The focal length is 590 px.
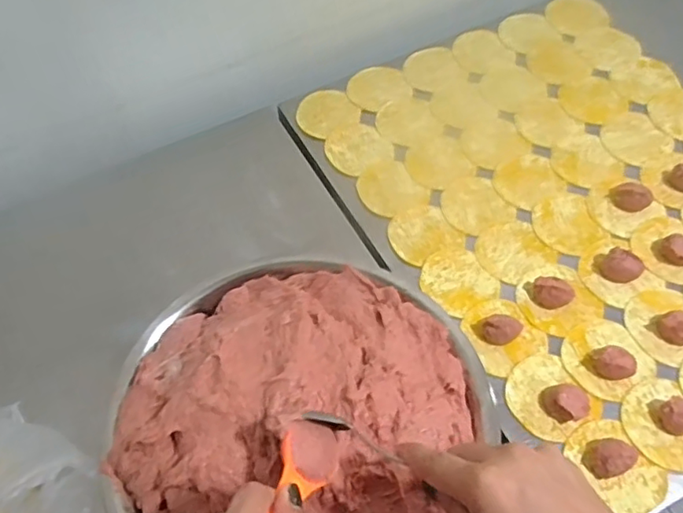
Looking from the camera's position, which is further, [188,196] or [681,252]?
[188,196]

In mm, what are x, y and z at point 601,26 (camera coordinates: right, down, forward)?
(358, -317, 849)

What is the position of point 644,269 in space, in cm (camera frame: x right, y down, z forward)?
(31.3, 1.4, 62.5)

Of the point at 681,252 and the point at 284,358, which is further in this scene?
the point at 681,252

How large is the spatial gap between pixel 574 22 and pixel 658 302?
0.436 metres

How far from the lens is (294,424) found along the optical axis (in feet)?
1.126

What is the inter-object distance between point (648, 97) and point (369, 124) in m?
0.351

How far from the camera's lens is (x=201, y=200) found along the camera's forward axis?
73.4cm

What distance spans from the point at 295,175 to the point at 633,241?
15.29 inches

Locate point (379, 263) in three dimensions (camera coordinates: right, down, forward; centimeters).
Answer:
(4.1, 0.8, 64.1)

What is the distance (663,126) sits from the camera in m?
0.750

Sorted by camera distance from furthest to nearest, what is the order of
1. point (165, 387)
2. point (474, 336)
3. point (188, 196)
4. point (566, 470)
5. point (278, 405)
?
1. point (188, 196)
2. point (474, 336)
3. point (165, 387)
4. point (278, 405)
5. point (566, 470)

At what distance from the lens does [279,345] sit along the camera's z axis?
0.420 meters

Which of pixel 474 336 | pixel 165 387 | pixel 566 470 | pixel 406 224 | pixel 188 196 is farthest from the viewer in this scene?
pixel 188 196

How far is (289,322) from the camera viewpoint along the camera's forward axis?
43.4cm

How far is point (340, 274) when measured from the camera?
0.495 metres

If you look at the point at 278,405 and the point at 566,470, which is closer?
the point at 566,470

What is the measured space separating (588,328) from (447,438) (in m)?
0.254

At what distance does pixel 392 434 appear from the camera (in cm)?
39.5

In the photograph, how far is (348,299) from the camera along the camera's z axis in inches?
18.86

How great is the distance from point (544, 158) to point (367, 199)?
0.221 m

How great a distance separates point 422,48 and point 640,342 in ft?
1.599

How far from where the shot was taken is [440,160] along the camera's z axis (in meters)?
0.719
